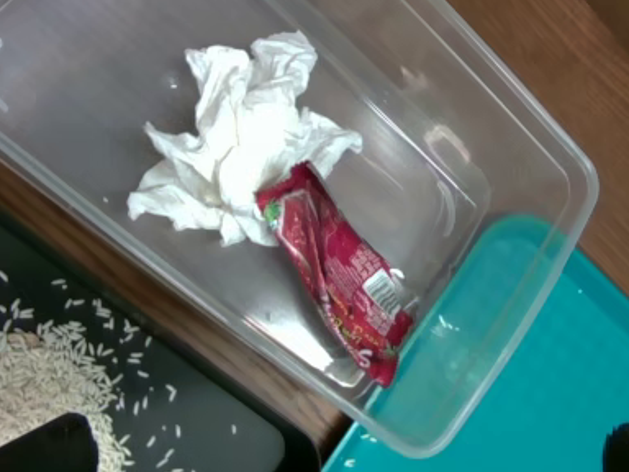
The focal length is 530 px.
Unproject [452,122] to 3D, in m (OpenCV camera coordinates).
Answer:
(0.090, -0.074, 0.343)

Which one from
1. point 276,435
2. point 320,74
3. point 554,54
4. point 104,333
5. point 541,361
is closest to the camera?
point 104,333

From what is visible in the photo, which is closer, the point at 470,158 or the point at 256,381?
the point at 256,381

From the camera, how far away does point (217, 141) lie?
277 mm

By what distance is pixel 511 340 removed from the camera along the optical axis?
0.254 metres

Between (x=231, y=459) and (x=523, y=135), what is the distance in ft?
0.826

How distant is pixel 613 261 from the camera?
41.3 centimetres

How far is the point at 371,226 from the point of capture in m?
0.349

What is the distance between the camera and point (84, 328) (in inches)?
11.63

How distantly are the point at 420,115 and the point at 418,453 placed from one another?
0.718 feet

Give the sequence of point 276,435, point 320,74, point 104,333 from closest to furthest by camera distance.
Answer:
point 104,333
point 276,435
point 320,74

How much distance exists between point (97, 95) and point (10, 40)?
0.050 meters

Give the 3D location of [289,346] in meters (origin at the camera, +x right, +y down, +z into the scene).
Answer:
(-0.015, 0.068, 0.324)

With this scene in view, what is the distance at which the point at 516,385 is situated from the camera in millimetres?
373

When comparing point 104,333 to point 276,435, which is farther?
point 276,435

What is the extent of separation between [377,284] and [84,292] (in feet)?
0.548

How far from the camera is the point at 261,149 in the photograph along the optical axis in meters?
0.280

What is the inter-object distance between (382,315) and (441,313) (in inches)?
1.95

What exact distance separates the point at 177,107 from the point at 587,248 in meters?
0.319

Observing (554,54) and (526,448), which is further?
(554,54)

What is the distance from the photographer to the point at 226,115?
10.96 inches

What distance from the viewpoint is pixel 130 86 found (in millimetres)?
316

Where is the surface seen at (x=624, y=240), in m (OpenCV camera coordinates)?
(0.255, 0.003, 0.418)
